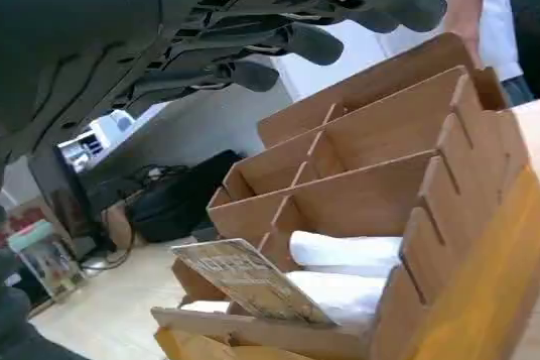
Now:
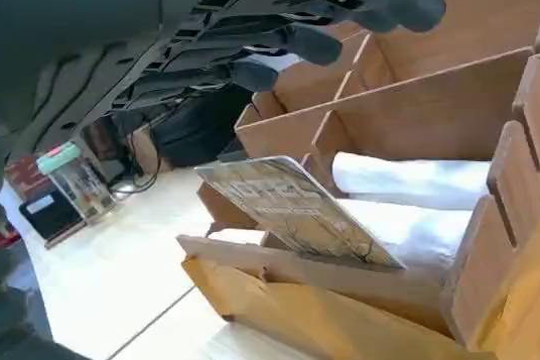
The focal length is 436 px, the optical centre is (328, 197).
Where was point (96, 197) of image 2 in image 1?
[66, 274]
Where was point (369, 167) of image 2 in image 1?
[318, 244]
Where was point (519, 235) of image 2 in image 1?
[428, 295]
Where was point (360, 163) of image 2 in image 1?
[311, 240]
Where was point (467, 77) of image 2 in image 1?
[391, 171]
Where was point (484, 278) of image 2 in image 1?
[397, 331]
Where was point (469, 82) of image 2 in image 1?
[393, 175]
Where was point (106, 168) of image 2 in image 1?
[78, 245]
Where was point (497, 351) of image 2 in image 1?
out of view
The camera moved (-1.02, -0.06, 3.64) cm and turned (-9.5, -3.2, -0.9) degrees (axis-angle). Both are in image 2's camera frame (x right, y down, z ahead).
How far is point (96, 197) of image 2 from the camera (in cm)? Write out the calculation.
Same point in image 1: (66, 274)
Lens distortion: small
Without the rotation = (66, 274) rotated by (9.5, 3.2, 0.9) degrees = (101, 196)
Disparity in x = 101 − 96 = 5 px, too small to triangulate
Depth by eye ≈ 95.4 cm
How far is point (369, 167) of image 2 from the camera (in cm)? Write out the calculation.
Same point in image 1: (318, 244)
Lens distortion: small
Without the rotation = (318, 244) rotated by (9.5, 3.2, 0.9) degrees = (342, 172)
Disparity in x = 342 − 369 = -27 px
Pixels from centre = 342 − 328 = 14 px
Depth = (focal length × move right − pixels from centre × move ahead) / disparity = (436 × (-1.02) − 14 × 3.64) / (-27) = (-444.72 − 50.96) / (-27) = -495.68 / (-27) = 18.4 cm
